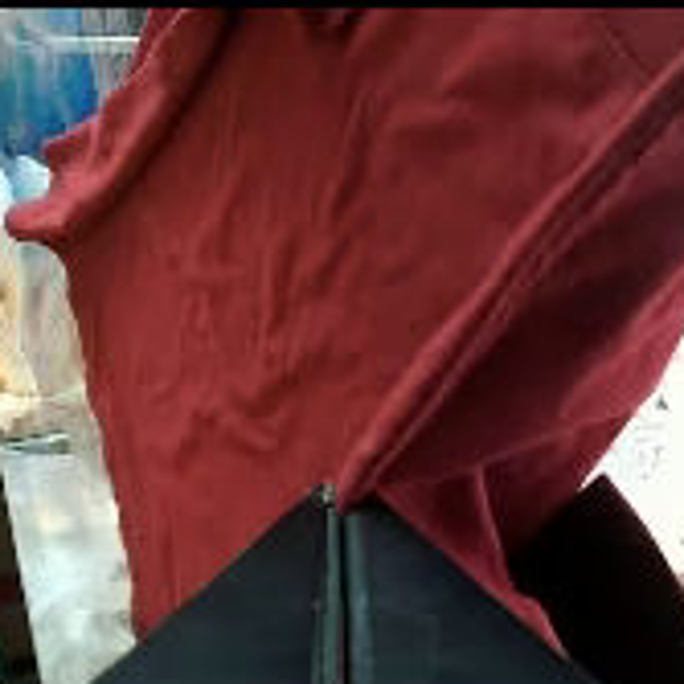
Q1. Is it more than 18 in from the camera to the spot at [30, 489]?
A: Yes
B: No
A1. A: Yes

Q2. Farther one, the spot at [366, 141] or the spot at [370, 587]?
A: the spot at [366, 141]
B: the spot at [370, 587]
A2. A: the spot at [366, 141]

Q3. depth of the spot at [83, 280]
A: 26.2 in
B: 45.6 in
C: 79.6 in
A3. A: 26.2 in

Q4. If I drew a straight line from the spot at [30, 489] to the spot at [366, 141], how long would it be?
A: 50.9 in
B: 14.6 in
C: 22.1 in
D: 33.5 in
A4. D: 33.5 in

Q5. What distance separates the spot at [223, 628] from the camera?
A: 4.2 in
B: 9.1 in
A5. A: 4.2 in

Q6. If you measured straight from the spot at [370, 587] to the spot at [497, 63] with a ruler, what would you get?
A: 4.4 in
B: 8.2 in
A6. B: 8.2 in

